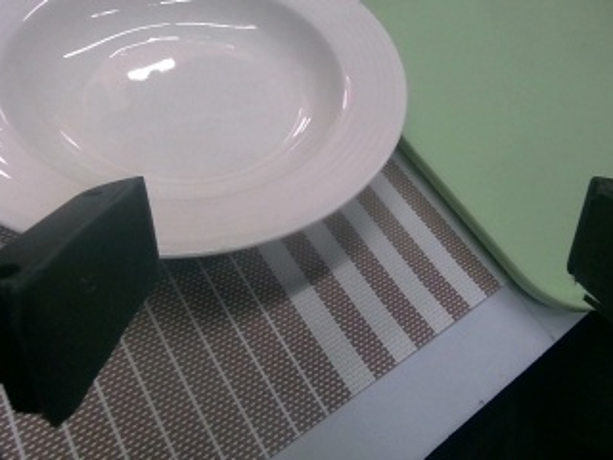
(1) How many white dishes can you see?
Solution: One
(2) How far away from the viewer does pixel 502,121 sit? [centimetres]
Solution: 25.0 cm
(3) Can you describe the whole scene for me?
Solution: A shiny, empty white dish with a wide rim sits on a brown and white striped woven mat. To the right is a flat, pale green surface with a rounded corner, and a dark area fills the bottom right corner. Two dark gripper fingers reach in from the left and right edges.
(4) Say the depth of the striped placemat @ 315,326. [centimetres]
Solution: 17.3 cm
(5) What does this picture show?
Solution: It shows an empty white dish on a striped mat beside a flat green item, seen between two dark gripper fingers.
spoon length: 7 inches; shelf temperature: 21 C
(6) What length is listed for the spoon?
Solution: 7 inches
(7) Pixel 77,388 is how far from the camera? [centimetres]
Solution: 6.7 cm
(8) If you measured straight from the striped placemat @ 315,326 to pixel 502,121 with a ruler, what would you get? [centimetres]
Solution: 17.7 cm
